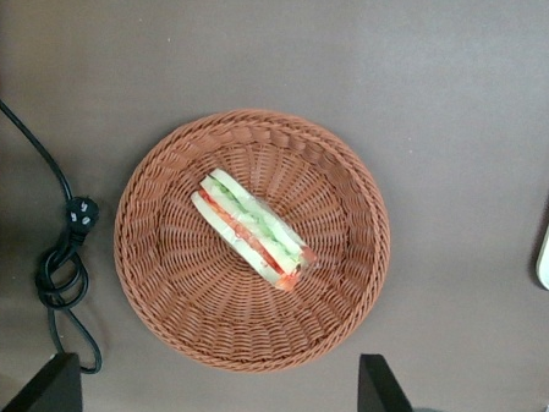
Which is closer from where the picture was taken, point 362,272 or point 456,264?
point 362,272

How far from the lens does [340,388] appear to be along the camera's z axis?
0.615m

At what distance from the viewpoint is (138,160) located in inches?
21.13

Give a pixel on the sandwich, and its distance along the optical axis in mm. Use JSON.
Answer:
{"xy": [253, 231], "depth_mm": 455}

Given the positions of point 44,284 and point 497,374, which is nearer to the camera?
point 44,284

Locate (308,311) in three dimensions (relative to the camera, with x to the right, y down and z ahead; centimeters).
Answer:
(4.0, 12.5, 56.3)

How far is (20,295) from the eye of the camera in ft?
1.873

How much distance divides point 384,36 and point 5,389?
636 millimetres

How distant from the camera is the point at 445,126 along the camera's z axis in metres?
0.539

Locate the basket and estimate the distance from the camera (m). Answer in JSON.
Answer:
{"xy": [158, 290], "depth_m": 0.541}

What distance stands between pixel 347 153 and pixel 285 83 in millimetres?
109

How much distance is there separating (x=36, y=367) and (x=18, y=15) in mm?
424

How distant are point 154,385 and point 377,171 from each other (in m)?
0.390

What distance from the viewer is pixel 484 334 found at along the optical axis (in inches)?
23.70

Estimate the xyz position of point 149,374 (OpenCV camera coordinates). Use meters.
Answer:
(-0.161, 0.217, 0.602)

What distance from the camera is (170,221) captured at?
1.773ft

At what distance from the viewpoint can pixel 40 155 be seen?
53.2 centimetres

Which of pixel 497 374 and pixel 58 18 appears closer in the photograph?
pixel 58 18

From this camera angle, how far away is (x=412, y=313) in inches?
23.32
